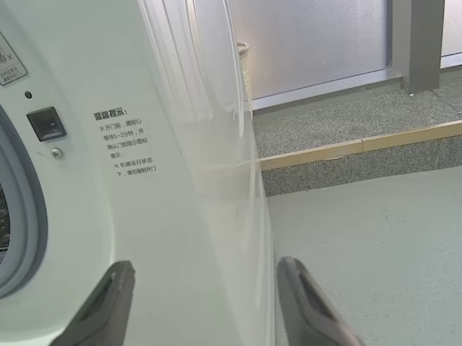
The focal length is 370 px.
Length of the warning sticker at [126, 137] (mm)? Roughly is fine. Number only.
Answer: 47
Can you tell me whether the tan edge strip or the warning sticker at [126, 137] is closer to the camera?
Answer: warning sticker
